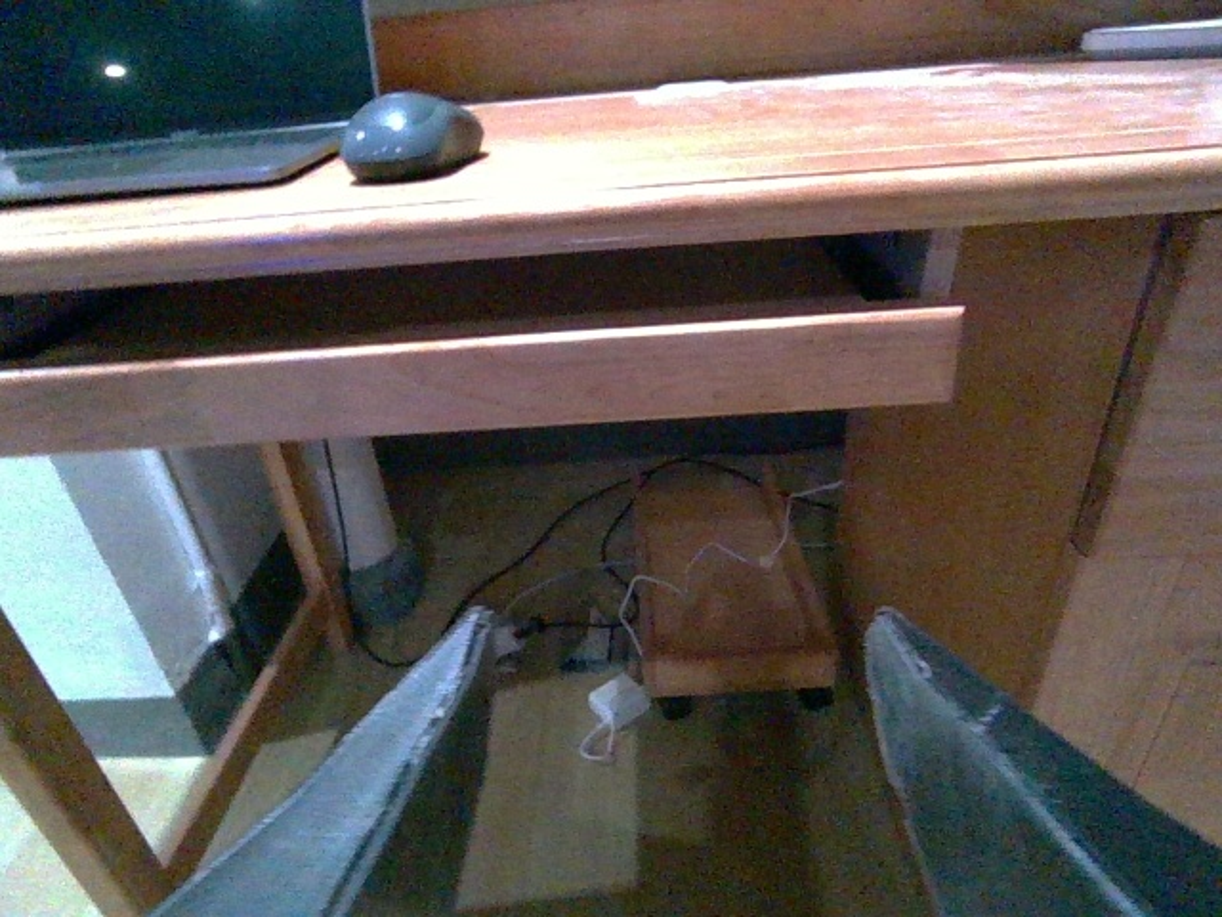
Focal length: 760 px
Query: need width of the small white adapter at (x=617, y=702)
Answer in cm. Leave out the unit.
Result: 7
Query: What depth would a depth sensor at the camera report for the small white adapter at (x=617, y=702), in cm? Leave out the unit.
Result: 101
